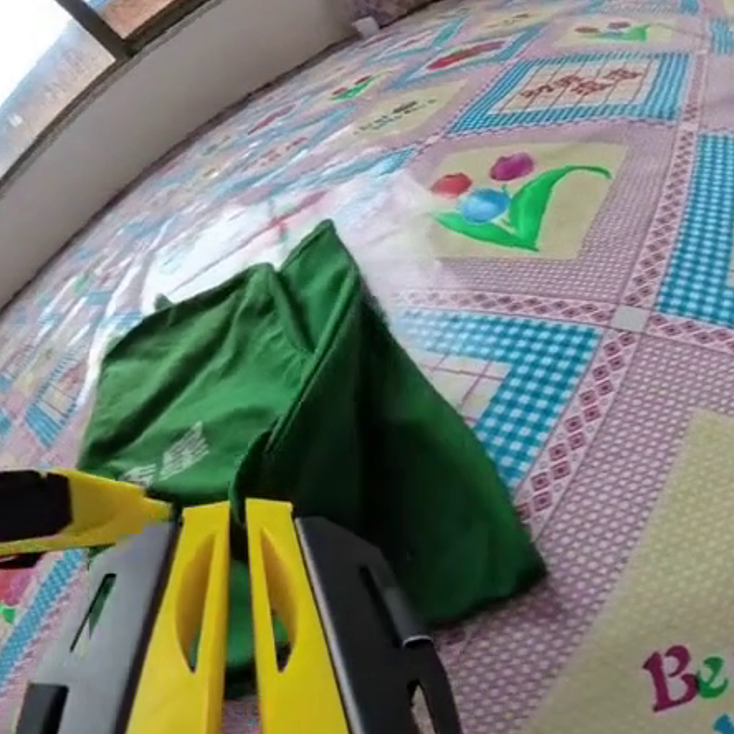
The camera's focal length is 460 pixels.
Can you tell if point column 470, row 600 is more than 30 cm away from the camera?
No

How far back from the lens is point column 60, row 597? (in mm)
Approx. 356 mm

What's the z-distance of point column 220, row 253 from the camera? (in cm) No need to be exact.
Approx. 71 cm

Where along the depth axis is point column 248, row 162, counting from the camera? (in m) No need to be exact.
Approx. 1.05 m

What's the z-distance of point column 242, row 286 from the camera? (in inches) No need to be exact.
Approx. 20 in

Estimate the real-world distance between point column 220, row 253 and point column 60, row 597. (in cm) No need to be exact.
Approx. 55 cm

